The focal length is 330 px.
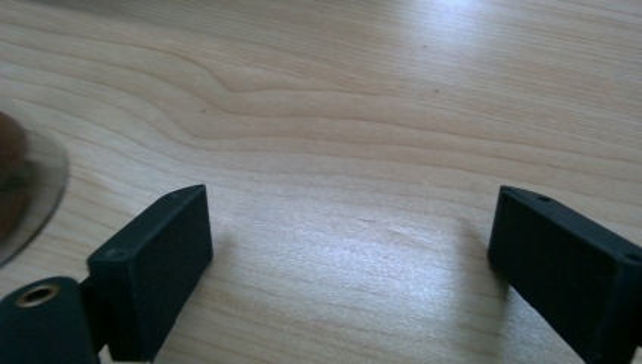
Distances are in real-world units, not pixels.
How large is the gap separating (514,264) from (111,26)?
0.616ft

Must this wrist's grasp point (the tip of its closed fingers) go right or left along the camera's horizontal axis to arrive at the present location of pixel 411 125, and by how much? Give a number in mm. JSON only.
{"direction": "right", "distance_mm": 26}

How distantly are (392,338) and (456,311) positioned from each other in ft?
0.066

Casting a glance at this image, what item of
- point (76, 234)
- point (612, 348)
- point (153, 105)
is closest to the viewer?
point (612, 348)

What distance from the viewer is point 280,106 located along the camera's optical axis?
0.129 m

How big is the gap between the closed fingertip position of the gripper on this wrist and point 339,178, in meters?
0.008

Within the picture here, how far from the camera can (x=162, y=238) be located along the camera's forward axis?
0.066 m

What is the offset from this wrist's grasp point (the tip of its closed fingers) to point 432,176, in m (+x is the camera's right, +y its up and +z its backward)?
(0.030, 0.008, -0.002)

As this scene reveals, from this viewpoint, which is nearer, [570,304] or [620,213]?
[570,304]

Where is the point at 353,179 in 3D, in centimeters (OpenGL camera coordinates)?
(1.2, 0.1, -11.4)

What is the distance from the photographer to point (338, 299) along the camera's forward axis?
0.311 ft

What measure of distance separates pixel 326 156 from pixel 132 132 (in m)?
0.074

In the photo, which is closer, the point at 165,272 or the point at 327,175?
the point at 165,272

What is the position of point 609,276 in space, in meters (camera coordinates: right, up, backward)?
(0.049, -0.016, -0.055)

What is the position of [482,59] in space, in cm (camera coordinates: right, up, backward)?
(7.0, 5.2, -14.0)

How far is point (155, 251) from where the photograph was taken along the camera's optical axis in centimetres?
6.3

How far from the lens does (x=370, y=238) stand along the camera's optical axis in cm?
10.4

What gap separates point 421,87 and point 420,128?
2.1 centimetres

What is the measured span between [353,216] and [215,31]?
0.357 ft

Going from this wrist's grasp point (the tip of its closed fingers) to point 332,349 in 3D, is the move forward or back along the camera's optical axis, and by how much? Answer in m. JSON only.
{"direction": "back", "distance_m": 0.024}

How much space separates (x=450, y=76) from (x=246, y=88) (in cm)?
8.4

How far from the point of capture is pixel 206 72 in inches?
5.46

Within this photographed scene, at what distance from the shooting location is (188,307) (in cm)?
9.4

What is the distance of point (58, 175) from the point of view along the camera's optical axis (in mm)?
113

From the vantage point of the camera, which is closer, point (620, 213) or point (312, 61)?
point (620, 213)

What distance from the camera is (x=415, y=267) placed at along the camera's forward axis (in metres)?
0.099

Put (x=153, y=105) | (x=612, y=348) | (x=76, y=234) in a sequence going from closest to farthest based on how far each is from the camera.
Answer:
1. (x=612, y=348)
2. (x=76, y=234)
3. (x=153, y=105)
